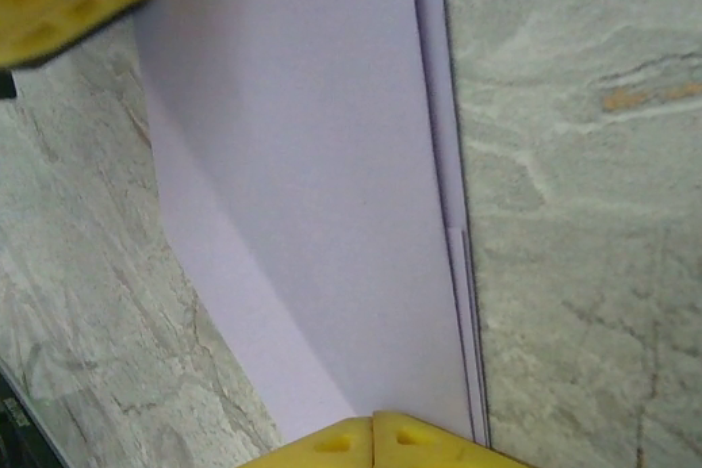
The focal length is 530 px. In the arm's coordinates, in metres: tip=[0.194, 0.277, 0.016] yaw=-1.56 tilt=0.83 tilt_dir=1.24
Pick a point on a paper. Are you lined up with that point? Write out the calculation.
Paper: at (280, 45)
Spot straight below the gripper: (387, 435)
Offset right in the picture: about -0.024 m
Offset up in the picture: about 0.070 m
Picture right, in the arm's axes = (cos(yaw), sin(yaw)) = (cos(-1.56), sin(-1.56)) = (0.011, -1.000)
Picture up, in the arm's axes = (-sin(yaw), cos(yaw)) = (1.000, 0.011)
Move = offset right * picture right + offset up * picture up = -0.024 * (0.011, -1.000) + 0.070 * (1.000, 0.011) = (0.070, 0.025) m
New position = tip + move = (0.194, 0.277) + (0.070, 0.025) = (0.264, 0.302) m
Distance to move = sqrt(0.070^2 + 0.025^2) = 0.074 m
Lined up (within 0.02 m)? 0.074 >= 0.02, so no
